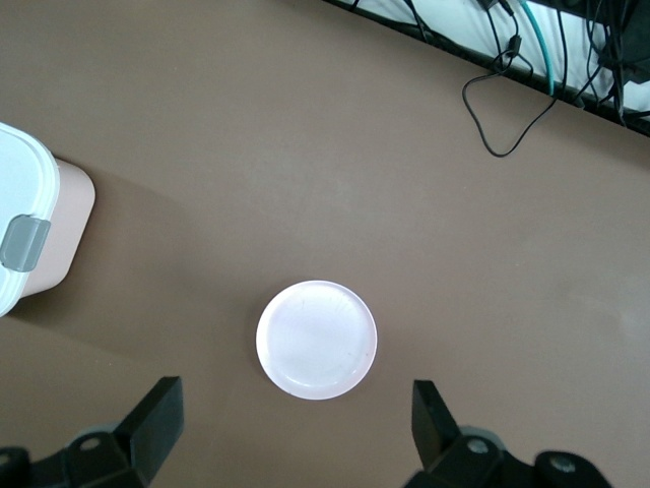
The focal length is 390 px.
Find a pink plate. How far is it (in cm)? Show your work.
Location: (315, 338)
Endpoints: (256, 340), (377, 340)
Span in the image = 377 - 256 = 121 px
Actual span ~ 18.8 cm
Depth = focal length * actual span / span in the image = 390 * 18.8 / 121 = 60.6 cm
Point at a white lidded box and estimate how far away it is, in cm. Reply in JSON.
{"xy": [23, 183], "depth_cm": 45.0}
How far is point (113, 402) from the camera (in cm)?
61.4
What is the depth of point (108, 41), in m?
0.599
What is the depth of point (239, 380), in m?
0.620
